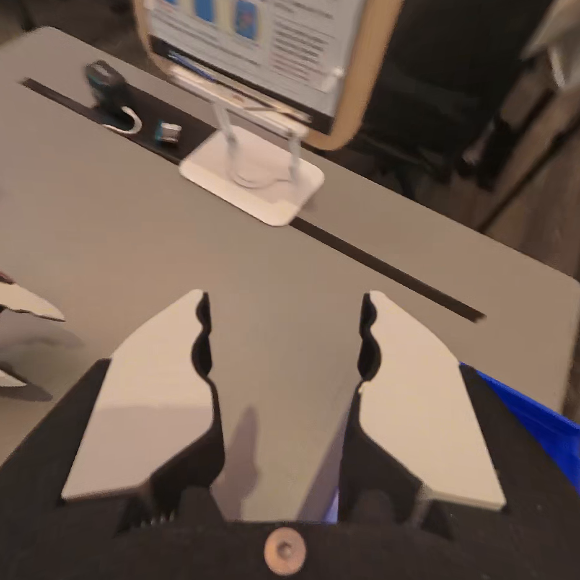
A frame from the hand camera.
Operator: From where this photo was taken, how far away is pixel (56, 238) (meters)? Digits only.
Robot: 0.532
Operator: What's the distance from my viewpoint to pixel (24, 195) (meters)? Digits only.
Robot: 0.568
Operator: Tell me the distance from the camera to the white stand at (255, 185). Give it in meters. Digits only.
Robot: 0.616
